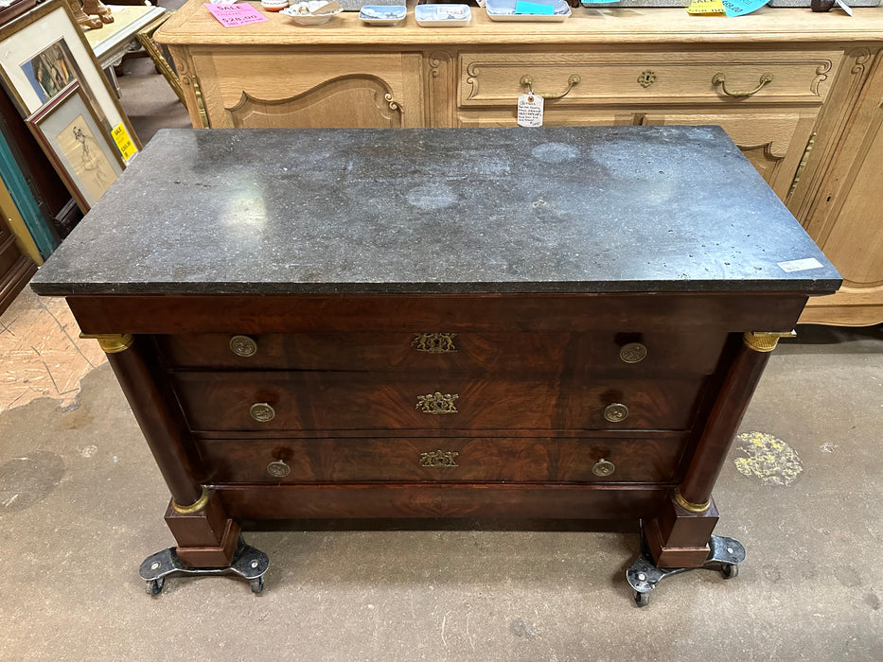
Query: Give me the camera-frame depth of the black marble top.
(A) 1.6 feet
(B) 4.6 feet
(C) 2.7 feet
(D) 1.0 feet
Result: (B)
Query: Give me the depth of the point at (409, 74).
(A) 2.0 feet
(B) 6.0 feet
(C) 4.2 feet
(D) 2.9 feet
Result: (B)
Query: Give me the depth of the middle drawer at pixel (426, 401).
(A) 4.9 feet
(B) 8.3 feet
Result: (A)
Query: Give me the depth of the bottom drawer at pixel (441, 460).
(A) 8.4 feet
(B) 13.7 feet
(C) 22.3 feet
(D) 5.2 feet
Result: (D)
